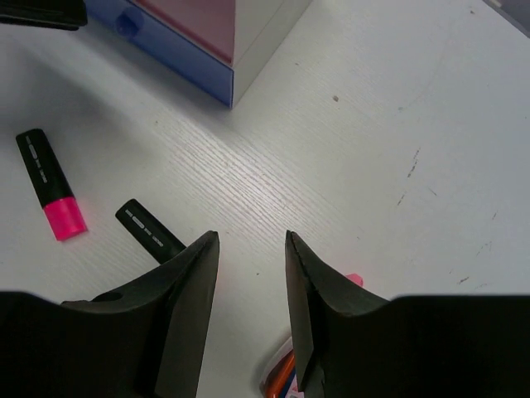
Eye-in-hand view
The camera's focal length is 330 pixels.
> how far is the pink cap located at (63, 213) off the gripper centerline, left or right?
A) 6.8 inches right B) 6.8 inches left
B
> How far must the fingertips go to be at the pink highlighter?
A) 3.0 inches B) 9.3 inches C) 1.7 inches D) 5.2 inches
B
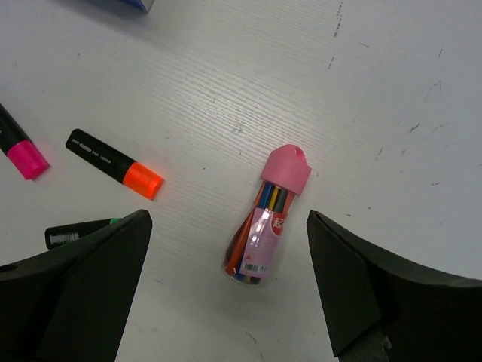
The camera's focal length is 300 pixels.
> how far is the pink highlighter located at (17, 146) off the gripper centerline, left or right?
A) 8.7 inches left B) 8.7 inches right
A
